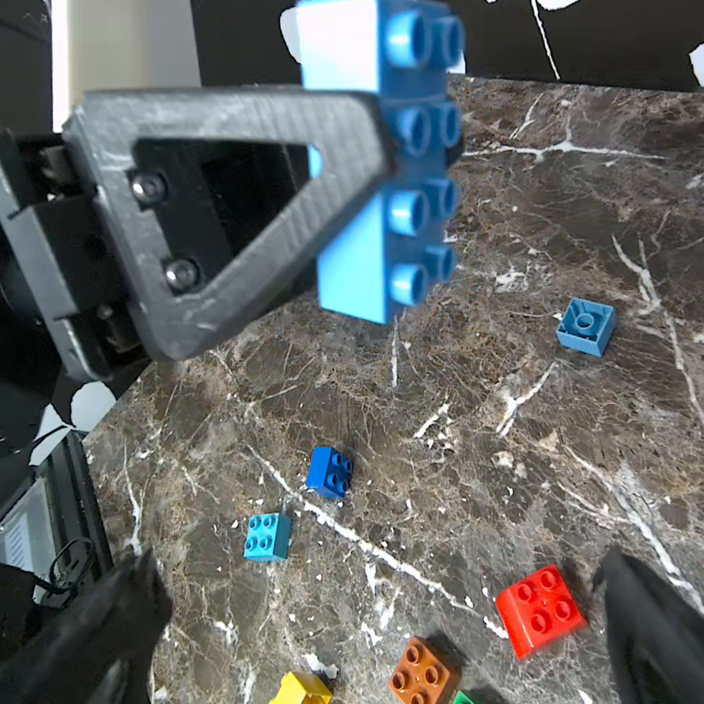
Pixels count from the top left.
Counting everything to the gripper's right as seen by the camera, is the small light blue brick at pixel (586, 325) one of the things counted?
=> Yes
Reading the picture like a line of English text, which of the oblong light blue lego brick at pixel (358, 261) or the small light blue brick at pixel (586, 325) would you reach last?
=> The small light blue brick
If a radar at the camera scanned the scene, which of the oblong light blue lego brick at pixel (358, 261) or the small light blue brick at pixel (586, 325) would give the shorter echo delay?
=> The oblong light blue lego brick
